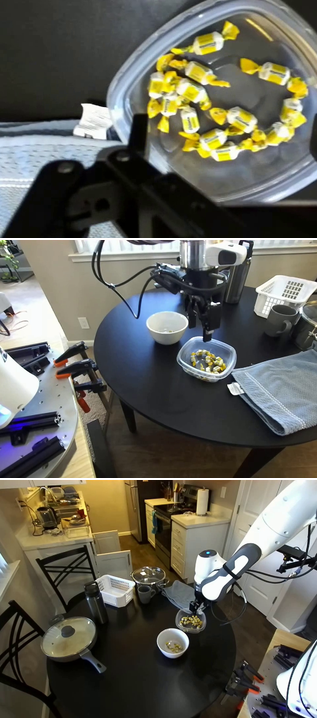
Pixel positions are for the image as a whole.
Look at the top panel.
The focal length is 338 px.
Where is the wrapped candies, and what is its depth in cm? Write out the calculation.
Pixel: (241, 118)
Edges: (214, 108), (254, 129)
Apparent span = sqrt((254 - 214)**2 + (129 - 108)**2) = 45 px
True span ~ 4.1 cm
Depth = focal length * true span / apparent span = 338 * 4.1 / 45 = 30.8 cm
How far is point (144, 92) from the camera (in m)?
0.319
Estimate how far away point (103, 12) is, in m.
0.298
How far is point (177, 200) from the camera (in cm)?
8.9
